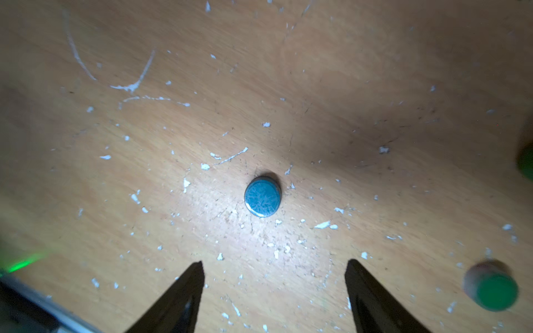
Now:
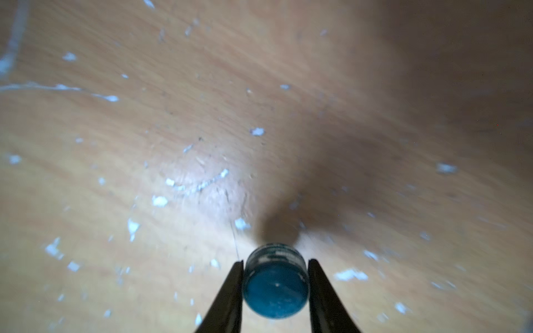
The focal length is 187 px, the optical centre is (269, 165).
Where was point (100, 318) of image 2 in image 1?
[154, 251]
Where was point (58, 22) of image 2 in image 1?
[166, 66]
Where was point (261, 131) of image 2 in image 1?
[268, 124]
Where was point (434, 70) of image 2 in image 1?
[368, 90]
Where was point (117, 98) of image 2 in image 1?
[189, 104]
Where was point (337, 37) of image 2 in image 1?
[311, 73]
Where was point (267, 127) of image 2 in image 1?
[272, 122]
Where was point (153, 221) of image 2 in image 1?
[199, 180]
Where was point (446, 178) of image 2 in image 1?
[384, 156]
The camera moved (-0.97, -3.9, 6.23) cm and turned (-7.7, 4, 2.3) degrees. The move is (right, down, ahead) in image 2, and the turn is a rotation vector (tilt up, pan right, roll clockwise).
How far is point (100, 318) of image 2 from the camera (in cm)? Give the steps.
Match in image 1: (154, 251)
Lens distortion: small, but non-square pixels can throw off triangulation
Depth by eye ≈ 13.2 cm
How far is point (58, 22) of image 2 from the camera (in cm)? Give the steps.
Match in image 1: (166, 66)
Lens distortion: small, but non-square pixels can throw off triangulation
Depth by eye ≈ 8.7 cm
